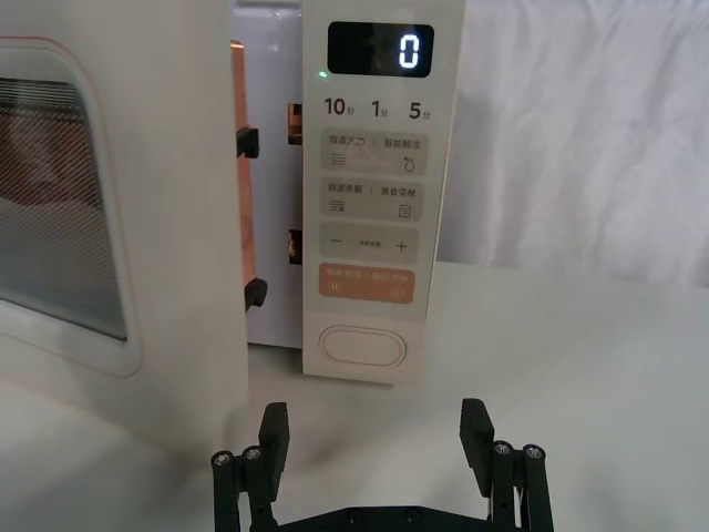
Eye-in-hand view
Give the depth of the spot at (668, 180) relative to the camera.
541 millimetres
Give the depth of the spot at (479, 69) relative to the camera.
529 millimetres
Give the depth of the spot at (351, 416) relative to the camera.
288 millimetres
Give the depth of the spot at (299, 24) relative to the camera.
219 millimetres
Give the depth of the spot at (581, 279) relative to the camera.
511 millimetres
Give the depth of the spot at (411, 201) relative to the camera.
246 millimetres
